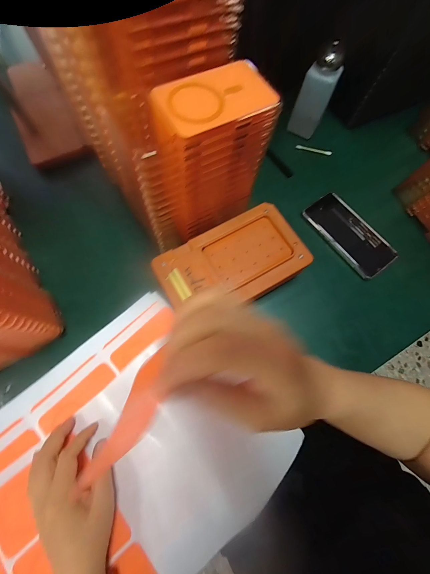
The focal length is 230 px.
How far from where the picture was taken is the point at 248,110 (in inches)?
8.70

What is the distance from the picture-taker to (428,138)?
0.444 metres

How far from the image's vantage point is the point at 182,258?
30.8cm

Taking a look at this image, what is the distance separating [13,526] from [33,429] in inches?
3.73

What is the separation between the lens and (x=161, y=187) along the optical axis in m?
0.251

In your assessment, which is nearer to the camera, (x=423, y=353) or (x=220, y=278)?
(x=220, y=278)

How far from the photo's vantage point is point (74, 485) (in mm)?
252

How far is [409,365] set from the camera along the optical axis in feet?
3.540

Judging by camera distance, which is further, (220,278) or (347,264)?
(347,264)

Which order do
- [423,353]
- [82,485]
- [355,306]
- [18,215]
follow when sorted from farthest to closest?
1. [423,353]
2. [18,215]
3. [355,306]
4. [82,485]

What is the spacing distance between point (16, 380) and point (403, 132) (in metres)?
0.799

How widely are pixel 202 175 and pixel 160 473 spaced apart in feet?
1.196

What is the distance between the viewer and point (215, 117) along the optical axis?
0.217 m

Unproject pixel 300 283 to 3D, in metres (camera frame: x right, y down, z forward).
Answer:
(0.141, -0.005, 0.374)

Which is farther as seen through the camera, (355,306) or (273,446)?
(355,306)

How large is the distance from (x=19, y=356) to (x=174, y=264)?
23.4 cm

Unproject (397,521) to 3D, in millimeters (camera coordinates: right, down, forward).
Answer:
(288, 370, 359)

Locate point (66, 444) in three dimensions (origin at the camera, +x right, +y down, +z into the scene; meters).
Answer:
(-0.178, 0.189, 0.272)

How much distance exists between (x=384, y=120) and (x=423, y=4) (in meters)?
0.147

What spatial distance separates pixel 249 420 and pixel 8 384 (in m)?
0.359

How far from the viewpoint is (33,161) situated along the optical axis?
0.429 metres

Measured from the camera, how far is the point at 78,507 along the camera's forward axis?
24.3 centimetres

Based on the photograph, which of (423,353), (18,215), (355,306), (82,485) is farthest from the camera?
(423,353)
